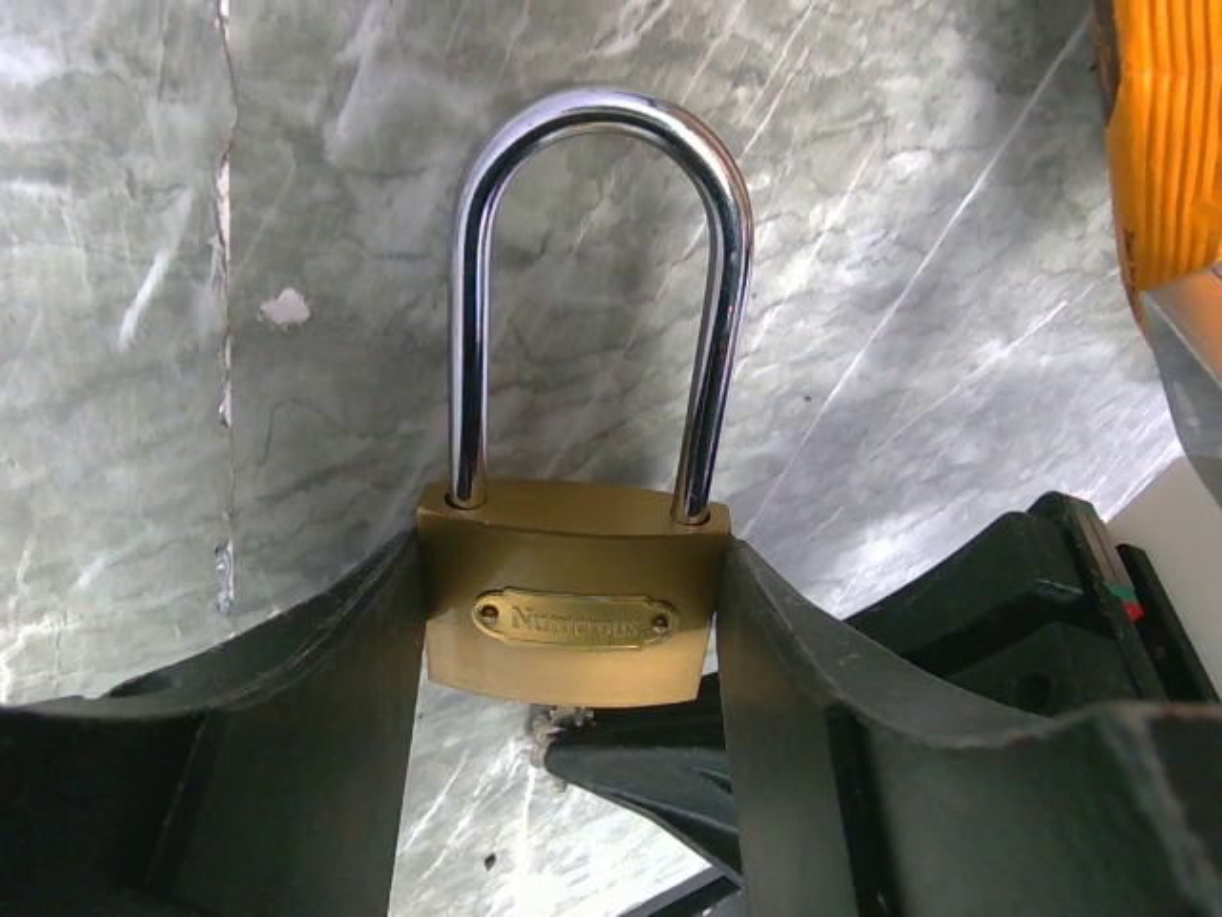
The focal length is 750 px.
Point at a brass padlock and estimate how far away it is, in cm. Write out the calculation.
Location: (569, 591)
Edge pixels: (551, 704), (630, 92)
Span in the image = sqrt((630 - 551)**2 + (704 - 92)**2) = 617 px
Actual span ~ 11.0 cm
Distance from the camera = focal length * actual span / span in the image = 750 * 11.0 / 617 = 13.4 cm
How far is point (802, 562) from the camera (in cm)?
24.1
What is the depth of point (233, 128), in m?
0.10
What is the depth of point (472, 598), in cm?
13.9
